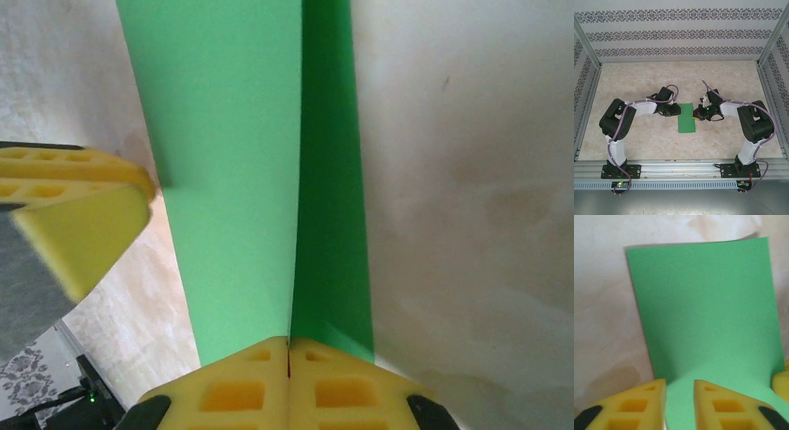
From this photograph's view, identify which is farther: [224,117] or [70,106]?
[70,106]

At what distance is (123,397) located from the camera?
1.300ft

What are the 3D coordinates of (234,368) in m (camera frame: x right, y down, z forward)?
(-0.010, 0.031, 0.073)

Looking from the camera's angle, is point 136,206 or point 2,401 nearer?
point 136,206

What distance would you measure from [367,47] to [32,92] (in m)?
0.283

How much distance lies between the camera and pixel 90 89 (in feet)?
0.586

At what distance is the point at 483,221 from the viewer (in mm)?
64

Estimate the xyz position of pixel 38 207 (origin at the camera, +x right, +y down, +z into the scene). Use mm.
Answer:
(-70, -2, 103)

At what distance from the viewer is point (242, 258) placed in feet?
0.412

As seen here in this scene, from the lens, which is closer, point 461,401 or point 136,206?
point 461,401

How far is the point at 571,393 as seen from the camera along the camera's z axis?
63mm

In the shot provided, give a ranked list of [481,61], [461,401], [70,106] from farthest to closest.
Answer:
[70,106]
[461,401]
[481,61]

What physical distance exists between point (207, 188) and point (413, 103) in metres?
0.080

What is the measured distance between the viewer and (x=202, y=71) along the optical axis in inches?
4.27

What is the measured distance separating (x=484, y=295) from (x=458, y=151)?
0.090 ft

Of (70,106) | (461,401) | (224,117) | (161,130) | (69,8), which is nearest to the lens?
(461,401)

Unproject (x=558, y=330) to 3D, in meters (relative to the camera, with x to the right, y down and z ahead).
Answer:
(0.045, 0.019, 0.061)

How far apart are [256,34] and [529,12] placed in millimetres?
57

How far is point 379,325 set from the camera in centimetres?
9.0

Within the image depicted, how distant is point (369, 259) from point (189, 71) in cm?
7.8

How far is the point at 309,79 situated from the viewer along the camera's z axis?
0.081 metres

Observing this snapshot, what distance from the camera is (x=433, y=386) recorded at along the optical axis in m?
0.084

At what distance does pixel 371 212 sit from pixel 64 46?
0.188 metres
